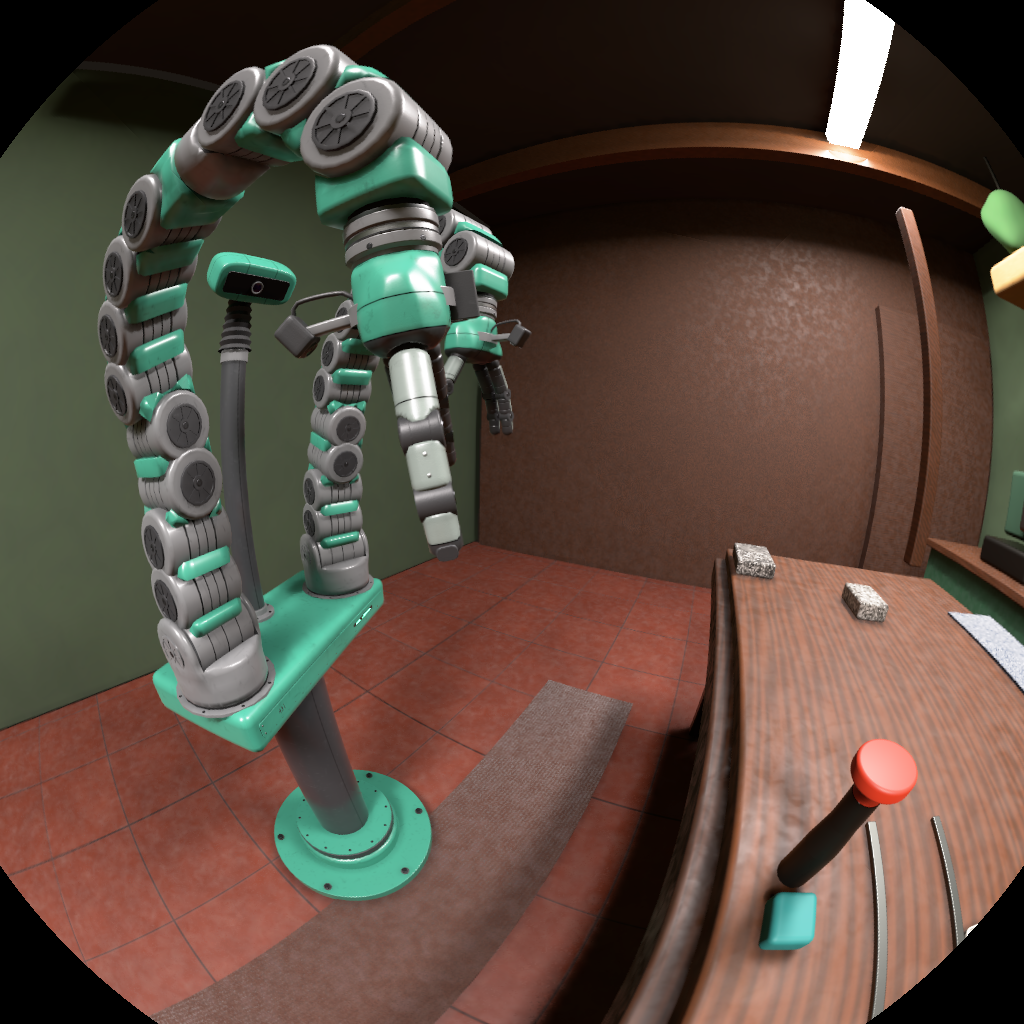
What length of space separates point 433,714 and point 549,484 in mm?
2432

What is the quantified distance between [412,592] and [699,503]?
2.43m

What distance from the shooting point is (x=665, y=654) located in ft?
6.57

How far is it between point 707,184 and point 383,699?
432.4 cm

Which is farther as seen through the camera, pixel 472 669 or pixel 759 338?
pixel 759 338

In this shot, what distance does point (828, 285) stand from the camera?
1897 millimetres

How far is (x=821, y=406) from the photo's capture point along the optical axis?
2.19 m

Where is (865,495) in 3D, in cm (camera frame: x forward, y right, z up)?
(209.6, 288.8, 13.5)

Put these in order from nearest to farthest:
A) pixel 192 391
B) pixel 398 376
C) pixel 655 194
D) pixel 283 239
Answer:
1. pixel 398 376
2. pixel 192 391
3. pixel 283 239
4. pixel 655 194

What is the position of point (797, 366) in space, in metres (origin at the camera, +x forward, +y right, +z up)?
(2.230, 2.281, 1.163)

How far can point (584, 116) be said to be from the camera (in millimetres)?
1490

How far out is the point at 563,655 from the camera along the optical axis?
2.03 metres

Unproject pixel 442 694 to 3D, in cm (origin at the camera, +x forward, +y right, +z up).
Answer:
(165.5, -33.8, -88.7)

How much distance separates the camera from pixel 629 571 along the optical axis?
10.731ft

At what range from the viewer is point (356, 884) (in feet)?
2.05

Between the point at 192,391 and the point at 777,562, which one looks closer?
the point at 192,391

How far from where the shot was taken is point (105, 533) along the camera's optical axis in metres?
1.08

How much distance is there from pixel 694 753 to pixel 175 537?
5.853ft

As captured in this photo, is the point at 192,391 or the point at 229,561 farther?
the point at 229,561

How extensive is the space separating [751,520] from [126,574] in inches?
167.67

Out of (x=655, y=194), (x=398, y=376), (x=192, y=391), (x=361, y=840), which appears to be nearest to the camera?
(x=398, y=376)

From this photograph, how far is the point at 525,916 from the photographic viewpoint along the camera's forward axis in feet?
1.99

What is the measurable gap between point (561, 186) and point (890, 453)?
140.83 inches
